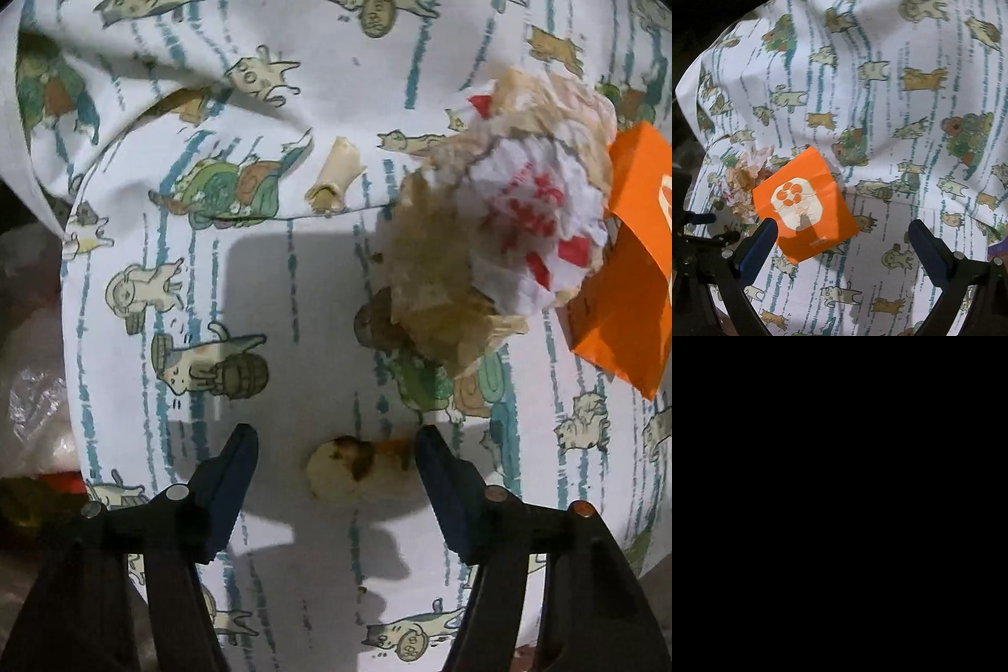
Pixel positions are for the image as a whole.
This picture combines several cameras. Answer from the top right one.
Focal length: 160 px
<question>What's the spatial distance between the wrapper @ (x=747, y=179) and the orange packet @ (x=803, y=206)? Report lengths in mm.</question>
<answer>Around 76 mm, point to point.</answer>
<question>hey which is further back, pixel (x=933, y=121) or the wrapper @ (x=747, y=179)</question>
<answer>The wrapper @ (x=747, y=179) is more distant.</answer>
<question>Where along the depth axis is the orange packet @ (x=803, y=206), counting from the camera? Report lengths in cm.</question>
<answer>That's 16.2 cm.</answer>
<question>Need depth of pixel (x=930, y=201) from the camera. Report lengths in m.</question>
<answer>Looks like 0.209 m.</answer>
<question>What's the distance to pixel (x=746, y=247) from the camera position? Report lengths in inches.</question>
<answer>Maybe 2.8 in.</answer>
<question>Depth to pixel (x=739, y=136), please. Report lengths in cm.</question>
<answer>Around 26.2 cm.</answer>
